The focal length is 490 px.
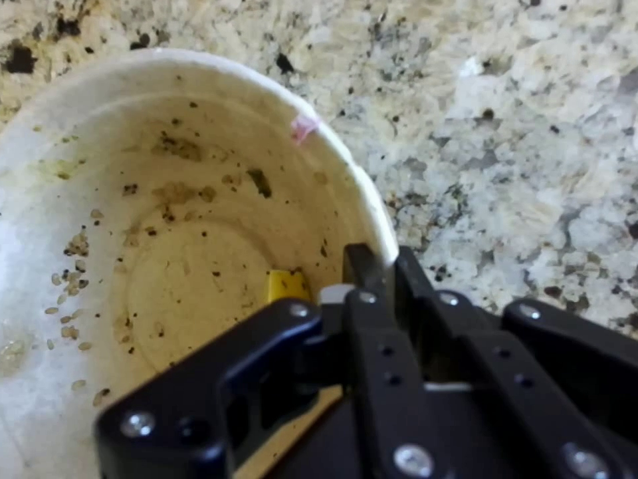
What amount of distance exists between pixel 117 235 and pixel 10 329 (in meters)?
0.06

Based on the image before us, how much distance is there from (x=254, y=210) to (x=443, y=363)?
0.12m

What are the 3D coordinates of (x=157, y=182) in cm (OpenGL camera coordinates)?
(-7.1, 2.5, -21.1)

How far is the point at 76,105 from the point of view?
169 millimetres

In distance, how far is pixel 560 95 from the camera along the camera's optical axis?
0.687ft

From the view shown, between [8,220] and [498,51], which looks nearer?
[8,220]

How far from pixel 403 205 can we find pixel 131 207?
12.3 centimetres

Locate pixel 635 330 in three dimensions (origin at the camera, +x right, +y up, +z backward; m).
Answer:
(0.131, -0.038, -0.210)

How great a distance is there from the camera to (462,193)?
22.1cm

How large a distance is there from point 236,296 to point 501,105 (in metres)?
0.14

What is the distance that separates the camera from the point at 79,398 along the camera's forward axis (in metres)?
0.20

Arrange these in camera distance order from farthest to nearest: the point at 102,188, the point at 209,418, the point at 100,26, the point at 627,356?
the point at 100,26 > the point at 102,188 > the point at 627,356 > the point at 209,418

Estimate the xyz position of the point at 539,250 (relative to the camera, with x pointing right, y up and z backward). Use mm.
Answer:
(95, -5, -216)

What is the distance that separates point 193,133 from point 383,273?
0.09m

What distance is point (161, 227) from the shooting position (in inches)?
8.80

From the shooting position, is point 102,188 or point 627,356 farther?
point 102,188

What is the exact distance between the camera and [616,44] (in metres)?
0.20

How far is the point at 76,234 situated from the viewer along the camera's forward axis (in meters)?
0.20

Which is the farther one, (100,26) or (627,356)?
(100,26)

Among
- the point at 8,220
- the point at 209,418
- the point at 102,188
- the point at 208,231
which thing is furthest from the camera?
the point at 208,231

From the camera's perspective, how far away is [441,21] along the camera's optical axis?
0.711 ft

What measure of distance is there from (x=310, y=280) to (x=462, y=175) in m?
0.08

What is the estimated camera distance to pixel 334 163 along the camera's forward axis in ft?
0.53
